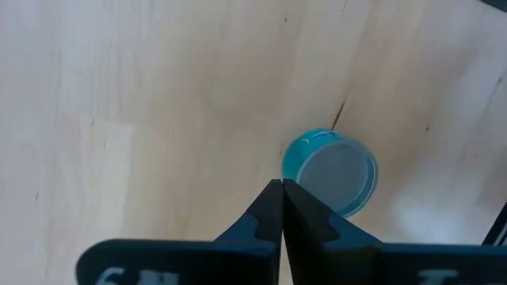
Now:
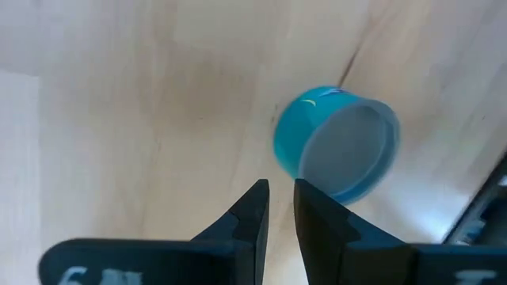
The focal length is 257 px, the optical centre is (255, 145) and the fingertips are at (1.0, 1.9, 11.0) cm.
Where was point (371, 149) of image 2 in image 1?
[356, 176]
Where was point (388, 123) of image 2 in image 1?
[367, 157]
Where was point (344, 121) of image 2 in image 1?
[330, 154]
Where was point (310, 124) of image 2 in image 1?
[303, 156]
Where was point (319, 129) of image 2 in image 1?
[308, 160]
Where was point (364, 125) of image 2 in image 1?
[347, 157]
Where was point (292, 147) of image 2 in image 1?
[291, 173]
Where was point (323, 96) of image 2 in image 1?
[314, 137]
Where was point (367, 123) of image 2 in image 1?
[350, 156]
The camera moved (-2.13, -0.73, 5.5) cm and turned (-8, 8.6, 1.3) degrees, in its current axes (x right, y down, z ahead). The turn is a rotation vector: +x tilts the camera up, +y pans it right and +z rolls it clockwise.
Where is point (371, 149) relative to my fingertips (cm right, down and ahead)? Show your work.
Same point in image 1: (356, 176)
Lens distortion: small
With the camera's turn undone = (356, 176) rotated by (8, -8.6, -1.3) degrees = (313, 138)
Shift in x = 313 - 371 = -58 px
Pixels from centre = 313 - 255 = 58 px
Depth = (focal length · move right - pixels from centre · move ahead) / shift = (257 · (-2.13) - 58 · 5.5) / (-58) = (-547.41 - 319) / (-58) = -866.41 / (-58) = 14.9 cm
Right of the camera = (x - centre x) · depth / focal length = (371 - 255) · 14.9 / 257 = 6.7 cm
Down from the camera = (y - centre y) · depth / focal length = (149 - 145) · 14.9 / 257 = 0.2 cm
Offset = (right, down, depth) - fingertips = (6.7, 0.2, 14.9) - (1.0, 1.9, 11.0) = (5.7, -1.7, 3.9) cm
Between the fingers? no
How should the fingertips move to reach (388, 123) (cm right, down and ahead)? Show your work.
Same point in image 1: (367, 157)
Lens distortion: small
With the camera's turn undone = (367, 157) rotated by (8, -8.6, -1.3) degrees = (324, 119)
Shift in x = 324 - 388 = -64 px
Pixels from centre = 324 - 255 = 69 px
Depth = (focal length · move right - pixels from centre · move ahead) / shift = (257 · (-2.13) - 69 · 5.5) / (-64) = (-547.41 - 379.5) / (-64) = -926.91 / (-64) = 14.5 cm
Right of the camera = (x - centre x) · depth / focal length = (388 - 255) · 14.5 / 257 = 7.5 cm
Down from the camera = (y - centre y) · depth / focal length = (123 - 145) · 14.5 / 257 = -1.2 cm
Offset = (right, down, depth) - fingertips = (7.5, -1.2, 14.5) - (1.0, 1.9, 11.0) = (6.5, -3.1, 3.5) cm
Between the fingers? no
